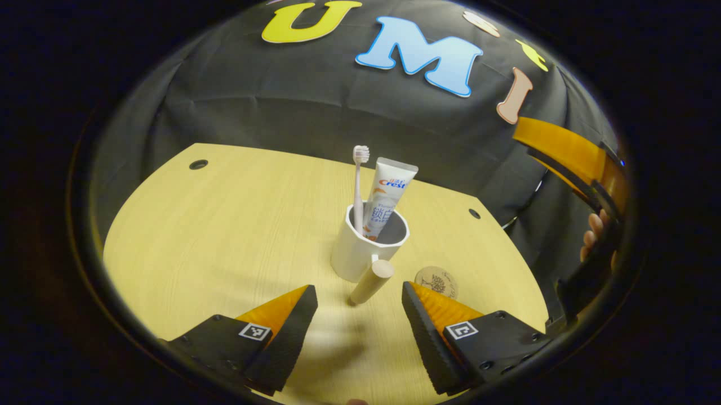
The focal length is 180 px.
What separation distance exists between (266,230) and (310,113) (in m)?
0.41

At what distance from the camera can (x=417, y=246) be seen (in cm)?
35.1

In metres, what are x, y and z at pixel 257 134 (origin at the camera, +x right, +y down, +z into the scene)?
(-0.339, -0.269, 0.480)

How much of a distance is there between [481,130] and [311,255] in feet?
2.37

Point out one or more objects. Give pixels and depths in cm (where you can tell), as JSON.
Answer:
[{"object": "wooden desktop", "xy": [225, 236], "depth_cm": 23.0}, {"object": "wooden handle", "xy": [371, 282], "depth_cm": 15.1}, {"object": "white cup", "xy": [364, 247], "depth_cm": 18.3}, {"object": "toothpaste tube", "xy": [386, 197], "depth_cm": 18.8}, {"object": "round brown coaster", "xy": [436, 282], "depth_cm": 28.1}, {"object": "toothbrush", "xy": [358, 185]}]

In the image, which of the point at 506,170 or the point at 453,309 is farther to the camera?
the point at 506,170

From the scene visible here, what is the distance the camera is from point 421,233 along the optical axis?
390mm

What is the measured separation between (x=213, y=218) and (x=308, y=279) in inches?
8.50

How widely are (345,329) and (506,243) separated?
628mm

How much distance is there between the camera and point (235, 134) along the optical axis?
46.5 centimetres

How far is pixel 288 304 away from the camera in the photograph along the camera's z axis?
103 mm

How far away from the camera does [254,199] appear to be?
0.32 metres

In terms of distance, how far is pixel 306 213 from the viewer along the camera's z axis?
335 millimetres

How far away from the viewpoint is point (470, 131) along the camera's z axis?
522 mm

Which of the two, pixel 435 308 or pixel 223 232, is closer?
pixel 435 308

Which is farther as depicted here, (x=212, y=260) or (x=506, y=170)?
(x=506, y=170)

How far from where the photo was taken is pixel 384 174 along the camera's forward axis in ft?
0.58

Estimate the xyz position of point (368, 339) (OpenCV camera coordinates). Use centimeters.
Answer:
(1.0, 19.7, 17.3)
